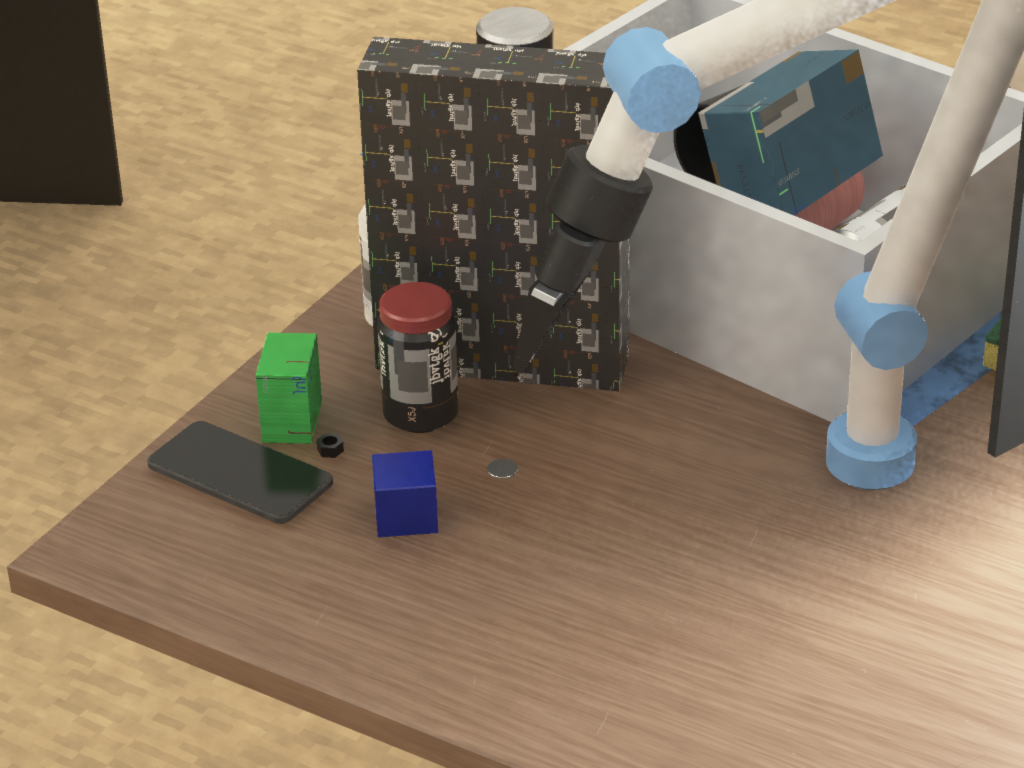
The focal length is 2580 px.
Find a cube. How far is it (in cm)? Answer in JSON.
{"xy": [405, 493], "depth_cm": 197.9}
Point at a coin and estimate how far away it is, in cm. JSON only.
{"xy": [502, 468], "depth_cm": 206.9}
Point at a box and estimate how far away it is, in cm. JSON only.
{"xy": [484, 198], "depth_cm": 207.1}
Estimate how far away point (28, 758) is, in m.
3.074
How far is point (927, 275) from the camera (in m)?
1.953
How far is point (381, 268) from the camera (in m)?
2.129
